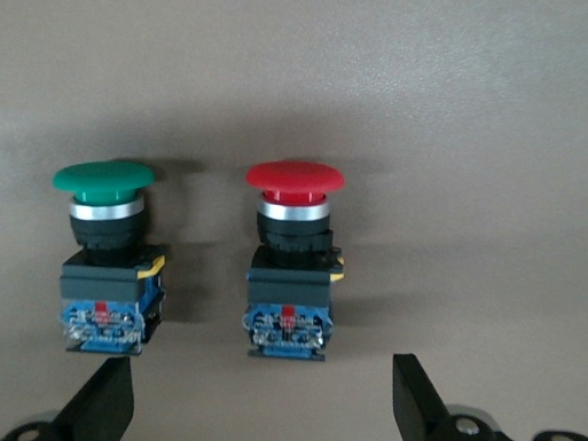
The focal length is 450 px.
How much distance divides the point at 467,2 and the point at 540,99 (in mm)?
50

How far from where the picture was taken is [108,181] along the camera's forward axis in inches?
6.81

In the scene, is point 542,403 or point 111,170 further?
point 542,403

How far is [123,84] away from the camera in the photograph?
0.621 ft

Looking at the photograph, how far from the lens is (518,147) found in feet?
0.616

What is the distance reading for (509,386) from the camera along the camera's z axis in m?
0.214

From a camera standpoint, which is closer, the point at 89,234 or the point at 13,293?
the point at 89,234

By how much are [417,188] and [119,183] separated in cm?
12.5

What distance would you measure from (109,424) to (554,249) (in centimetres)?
18.9

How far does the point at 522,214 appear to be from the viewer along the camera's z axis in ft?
0.638

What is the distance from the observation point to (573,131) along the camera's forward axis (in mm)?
185

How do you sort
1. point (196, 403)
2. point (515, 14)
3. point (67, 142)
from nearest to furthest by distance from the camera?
point (515, 14)
point (67, 142)
point (196, 403)

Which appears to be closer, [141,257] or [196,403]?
[141,257]

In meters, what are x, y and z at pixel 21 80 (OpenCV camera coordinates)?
(-0.120, -0.062, 0.191)

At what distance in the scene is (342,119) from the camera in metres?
0.189

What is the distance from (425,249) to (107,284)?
0.138 m

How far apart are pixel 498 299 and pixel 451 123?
0.084m

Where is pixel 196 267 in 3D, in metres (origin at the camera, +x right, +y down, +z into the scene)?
(-0.046, 0.022, 0.209)

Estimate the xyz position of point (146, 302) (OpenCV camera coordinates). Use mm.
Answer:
(-64, 36, 194)

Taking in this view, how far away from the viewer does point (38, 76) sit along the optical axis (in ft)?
0.624

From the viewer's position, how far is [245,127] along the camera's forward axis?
7.56 inches

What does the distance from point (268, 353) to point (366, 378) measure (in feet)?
0.191

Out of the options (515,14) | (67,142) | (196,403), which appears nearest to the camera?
(515,14)
